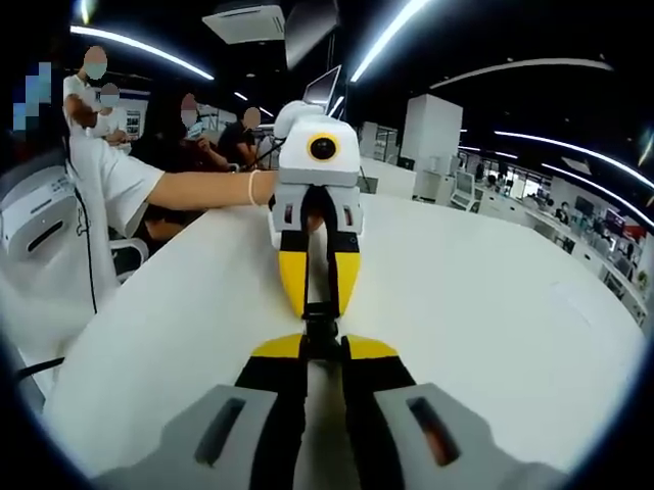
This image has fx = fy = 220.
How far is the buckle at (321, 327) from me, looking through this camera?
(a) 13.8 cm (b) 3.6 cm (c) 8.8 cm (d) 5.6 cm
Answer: a
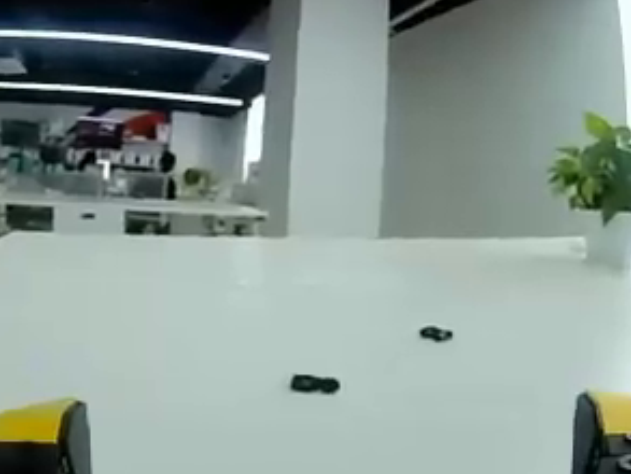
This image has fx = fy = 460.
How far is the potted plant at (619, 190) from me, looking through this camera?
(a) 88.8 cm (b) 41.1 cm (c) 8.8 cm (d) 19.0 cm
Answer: a
